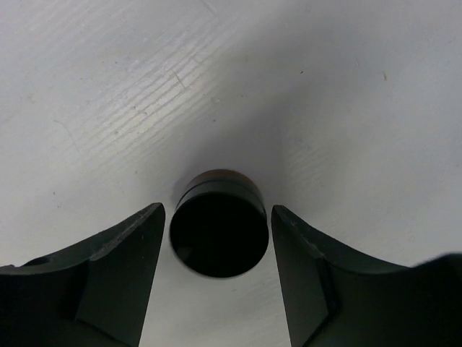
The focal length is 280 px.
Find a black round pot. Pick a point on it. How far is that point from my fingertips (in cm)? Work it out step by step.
Where the fingertips would meet: at (217, 210), depth ≈ 14.9 cm
Black round pot: at (219, 227), depth ≈ 13.9 cm
Ahead = object depth − fingertip depth = 13.9 − 14.9 = -1.0 cm
Right of the fingertips ≈ 0.1 cm
Down from the fingertips ≈ 0.7 cm
Total distance = √(ahead² + right² + down²) = √((-1.0)² + 0.1² + 0.7²) = 1.2 cm
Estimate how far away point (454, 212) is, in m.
0.17
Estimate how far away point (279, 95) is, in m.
0.14
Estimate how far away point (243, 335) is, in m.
0.20
